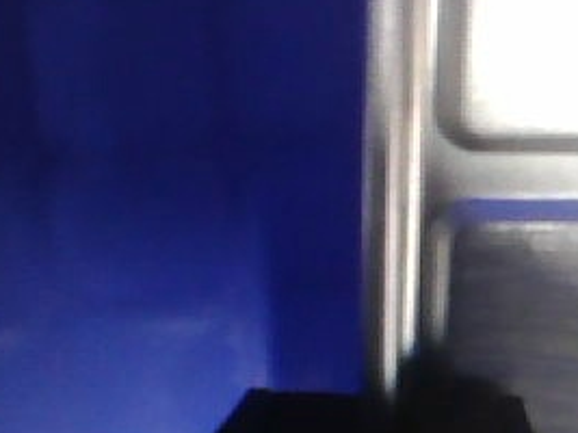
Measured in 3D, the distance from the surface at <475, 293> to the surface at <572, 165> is 0.7 inches.
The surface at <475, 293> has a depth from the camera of 4.6 inches.
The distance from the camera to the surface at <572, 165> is 4.4 inches.
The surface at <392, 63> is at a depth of 4.1 inches.
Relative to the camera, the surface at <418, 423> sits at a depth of 4.1 inches.
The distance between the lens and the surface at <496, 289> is 4.6 inches.
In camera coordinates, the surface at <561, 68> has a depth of 4.3 inches.
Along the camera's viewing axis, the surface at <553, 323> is 4.7 inches out.
